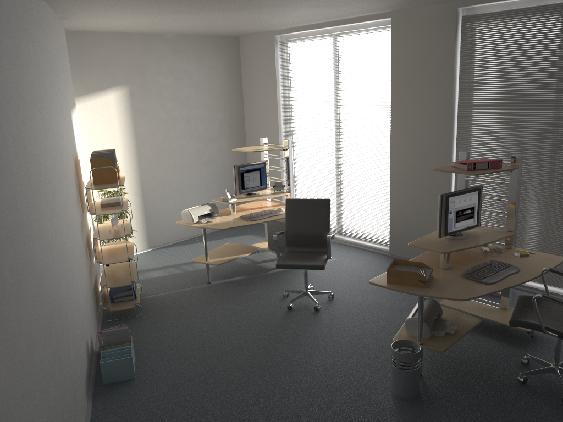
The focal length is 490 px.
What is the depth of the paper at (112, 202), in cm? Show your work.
Edges: (100, 203), (122, 200)
Real size ≈ 23.2 cm
Size in pixels = √((122 − 100)² + (203 − 200)²) = 22 px
Distance = focal length × real size ÷ size in pixels = 490 × 23.2 ÷ 22 = 516.7 cm
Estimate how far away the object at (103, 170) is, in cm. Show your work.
Edges: (91, 178), (119, 178)
Real size ≈ 28.2 cm
Size in pixels = 119 − 91 = 28 px
Distance = focal length × real size ÷ size in pixels = 490 × 28.2 ÷ 28 = 493.5 cm
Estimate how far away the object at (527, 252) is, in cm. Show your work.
Edges: (517, 251), (535, 252)
Real size ≈ 15.7 cm
Size in pixels = √((535 − 517)² + (252 − 251)²) = 18 px
Distance = focal length × real size ÷ size in pixels = 490 × 15.7 ÷ 18 = 427.4 cm
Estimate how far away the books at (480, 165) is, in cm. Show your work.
Edges: (452, 165), (502, 163)
Real size ≈ 42.8 cm
Size in pixels = √((502 − 452)² + (165 − 163)²) = 50 px
Distance = focal length × real size ÷ size in pixels = 490 × 42.8 ÷ 50 = 419.4 cm
